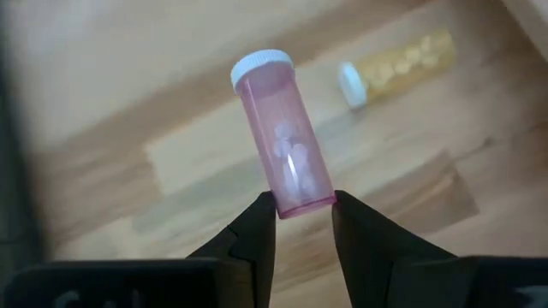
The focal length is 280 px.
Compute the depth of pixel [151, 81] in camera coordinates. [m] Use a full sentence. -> The distance between the lens and pixel [151, 81] is 0.214 metres.
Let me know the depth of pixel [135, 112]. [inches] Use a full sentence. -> Pixel [135, 112] has a depth from the camera of 8.4 inches.
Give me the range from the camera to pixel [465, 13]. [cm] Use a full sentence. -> The estimated depth of pixel [465, 13] from the camera is 17.3 centimetres.
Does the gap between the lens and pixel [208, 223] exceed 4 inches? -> Yep.
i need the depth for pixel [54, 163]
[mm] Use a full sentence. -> Relative to the camera, pixel [54, 163] sits at a depth of 223 millimetres.
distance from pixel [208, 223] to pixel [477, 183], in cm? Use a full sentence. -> The real-world distance between pixel [208, 223] and pixel [477, 183] is approximately 16.8 centimetres.
